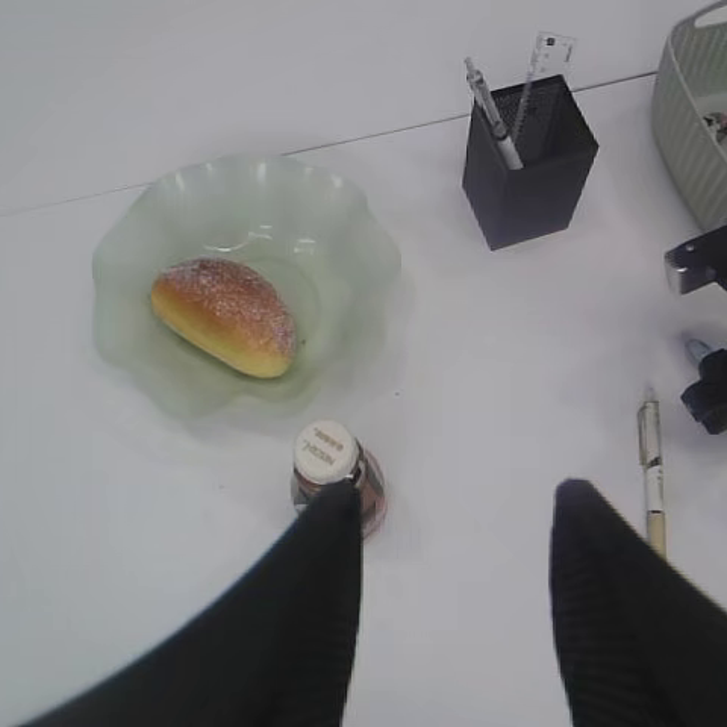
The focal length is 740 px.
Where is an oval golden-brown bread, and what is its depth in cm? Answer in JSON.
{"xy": [215, 302], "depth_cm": 51.7}
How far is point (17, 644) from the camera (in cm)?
48.5
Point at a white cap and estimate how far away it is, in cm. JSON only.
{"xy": [326, 447], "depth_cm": 37.6}
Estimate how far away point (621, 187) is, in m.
0.654
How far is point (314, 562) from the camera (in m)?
0.091
